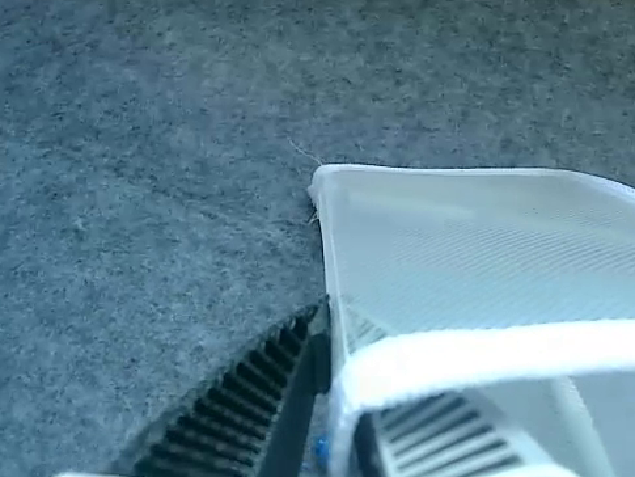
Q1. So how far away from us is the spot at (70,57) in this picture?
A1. 33 cm.

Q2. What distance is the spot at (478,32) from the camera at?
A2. 35 cm.

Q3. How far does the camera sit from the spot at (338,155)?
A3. 32 cm.

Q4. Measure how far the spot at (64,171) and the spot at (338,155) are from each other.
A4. 14 cm.

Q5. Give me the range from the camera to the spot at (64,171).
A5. 31 cm.

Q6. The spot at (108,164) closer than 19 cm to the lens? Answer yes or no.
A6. No.

